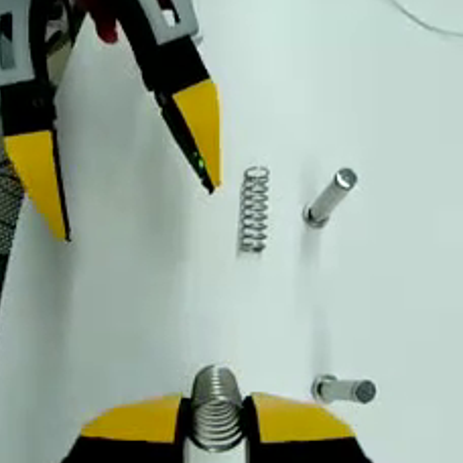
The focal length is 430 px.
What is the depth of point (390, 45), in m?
0.336
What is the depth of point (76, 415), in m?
0.208
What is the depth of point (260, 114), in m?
0.294
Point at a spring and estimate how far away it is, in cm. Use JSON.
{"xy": [254, 202], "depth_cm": 26.1}
